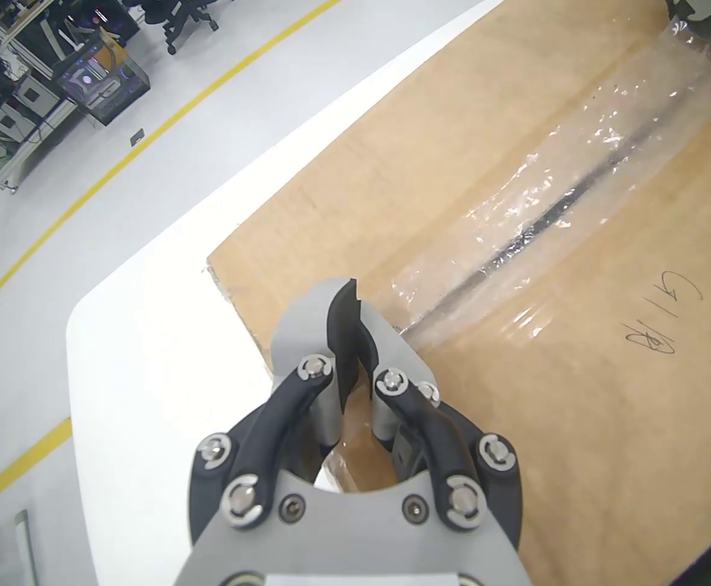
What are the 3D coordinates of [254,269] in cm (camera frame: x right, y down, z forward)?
(-5.9, -1.4, 16.8)

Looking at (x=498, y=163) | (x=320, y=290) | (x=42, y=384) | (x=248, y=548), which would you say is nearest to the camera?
(x=248, y=548)

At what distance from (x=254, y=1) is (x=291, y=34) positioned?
73.8cm

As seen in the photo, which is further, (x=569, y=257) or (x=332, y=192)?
(x=332, y=192)

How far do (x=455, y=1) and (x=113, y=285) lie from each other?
1.94m

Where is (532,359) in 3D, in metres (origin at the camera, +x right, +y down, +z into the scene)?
(0.068, 0.025, 0.107)

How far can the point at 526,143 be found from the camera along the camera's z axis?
0.15 metres

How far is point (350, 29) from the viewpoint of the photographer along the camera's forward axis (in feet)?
5.07

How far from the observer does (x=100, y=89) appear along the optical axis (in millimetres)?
1896

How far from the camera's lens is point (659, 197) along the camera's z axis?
0.12m

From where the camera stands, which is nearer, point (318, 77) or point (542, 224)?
point (542, 224)

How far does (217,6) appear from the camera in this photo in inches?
86.14

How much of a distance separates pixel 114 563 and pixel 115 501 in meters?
0.07

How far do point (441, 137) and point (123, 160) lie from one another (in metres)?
2.35

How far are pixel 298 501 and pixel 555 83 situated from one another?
0.21m

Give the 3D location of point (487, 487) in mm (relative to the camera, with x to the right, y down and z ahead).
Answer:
(31, 46, 64)

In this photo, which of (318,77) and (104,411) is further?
(318,77)

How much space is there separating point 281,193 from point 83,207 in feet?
7.75

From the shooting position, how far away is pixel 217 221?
43.2 centimetres

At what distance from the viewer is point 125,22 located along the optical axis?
247.2 centimetres

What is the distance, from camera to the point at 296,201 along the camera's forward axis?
0.569ft

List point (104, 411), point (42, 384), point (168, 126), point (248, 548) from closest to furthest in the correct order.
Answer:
1. point (248, 548)
2. point (104, 411)
3. point (42, 384)
4. point (168, 126)

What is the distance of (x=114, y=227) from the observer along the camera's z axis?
157.6 cm
